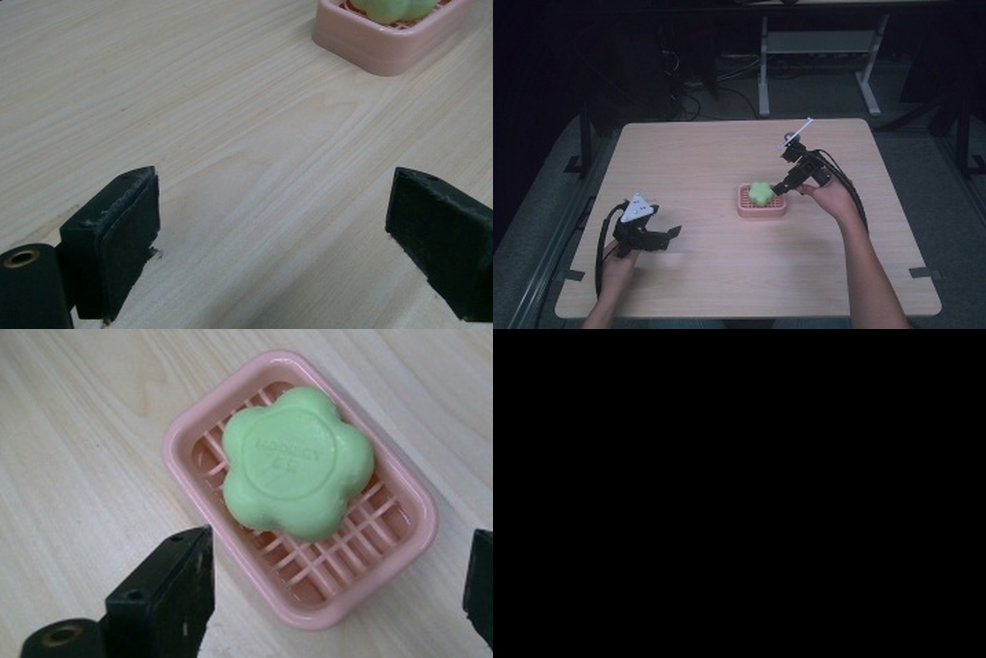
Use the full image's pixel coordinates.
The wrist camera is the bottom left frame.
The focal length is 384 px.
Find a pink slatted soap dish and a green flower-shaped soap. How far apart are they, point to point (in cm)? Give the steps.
Pink slatted soap dish: pixel (386, 556), depth ~ 16.8 cm
Green flower-shaped soap: pixel (296, 463), depth ~ 15.3 cm
Offset across the image ~ 5.5 cm
Depth offset = 16.8 - 15.3 = 1.5 cm
Distance = sqrt(offset across the image**2 + depth offset**2) = sqrt(5.5**2 + 1.5**2) = 5.7 cm
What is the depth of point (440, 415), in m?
0.204
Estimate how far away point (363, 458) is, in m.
0.154
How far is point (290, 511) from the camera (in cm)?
15.1
